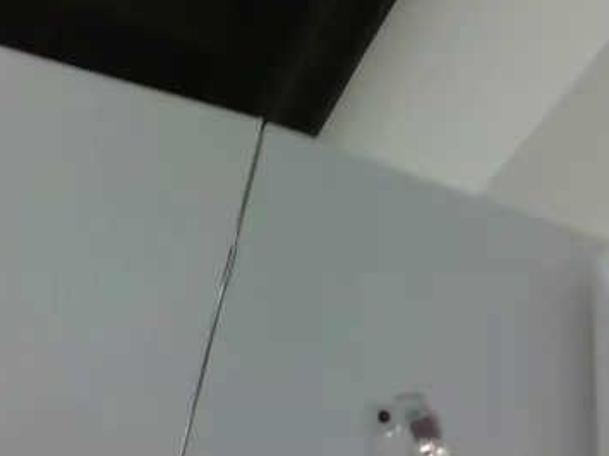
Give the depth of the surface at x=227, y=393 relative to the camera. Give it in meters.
0.82
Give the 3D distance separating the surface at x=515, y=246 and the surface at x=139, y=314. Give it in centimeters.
37
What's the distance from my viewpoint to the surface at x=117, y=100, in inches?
38
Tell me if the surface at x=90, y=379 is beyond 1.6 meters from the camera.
No
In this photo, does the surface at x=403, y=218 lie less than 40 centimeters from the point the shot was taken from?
No
